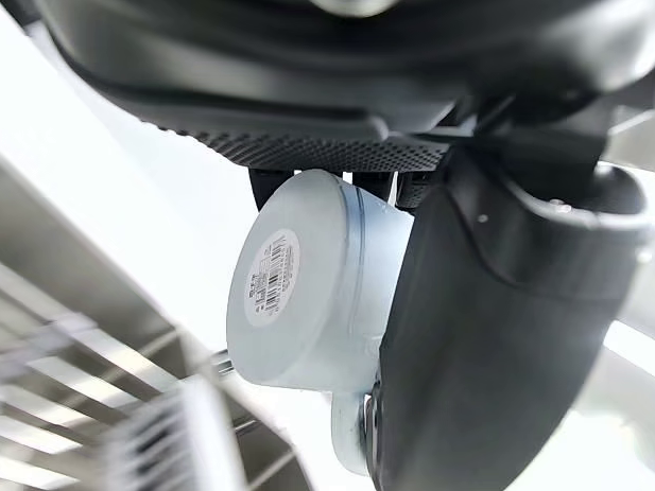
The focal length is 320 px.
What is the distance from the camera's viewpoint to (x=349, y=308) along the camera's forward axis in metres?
0.075

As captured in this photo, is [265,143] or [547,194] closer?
[547,194]

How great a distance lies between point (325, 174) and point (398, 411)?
0.065m

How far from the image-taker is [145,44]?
43 mm

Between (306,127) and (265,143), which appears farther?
(265,143)

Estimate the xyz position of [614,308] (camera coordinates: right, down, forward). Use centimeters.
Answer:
(4.0, 0.9, 4.2)

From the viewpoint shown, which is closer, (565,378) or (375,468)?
(565,378)

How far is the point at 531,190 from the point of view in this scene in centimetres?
4.5

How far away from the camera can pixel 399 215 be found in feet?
0.300

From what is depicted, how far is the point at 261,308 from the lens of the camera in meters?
0.096

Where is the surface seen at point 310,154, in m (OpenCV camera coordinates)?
(-0.004, -0.024, 0.085)

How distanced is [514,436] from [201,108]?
0.074 metres

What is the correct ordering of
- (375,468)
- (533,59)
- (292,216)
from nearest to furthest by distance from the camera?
(533,59)
(375,468)
(292,216)

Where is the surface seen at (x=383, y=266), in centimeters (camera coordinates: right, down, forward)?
(1.4, 0.5, 7.9)

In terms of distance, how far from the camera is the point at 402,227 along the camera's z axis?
3.51 inches

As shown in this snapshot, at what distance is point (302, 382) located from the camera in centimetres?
8.0

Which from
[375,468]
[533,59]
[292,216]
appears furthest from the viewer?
[292,216]

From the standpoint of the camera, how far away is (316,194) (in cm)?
9.3

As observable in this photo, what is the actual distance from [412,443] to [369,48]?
6.6 centimetres

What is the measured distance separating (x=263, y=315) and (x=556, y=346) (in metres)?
0.073

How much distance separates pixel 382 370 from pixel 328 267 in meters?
0.027

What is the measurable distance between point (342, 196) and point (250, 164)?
0.030m

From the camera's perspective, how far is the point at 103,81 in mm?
50
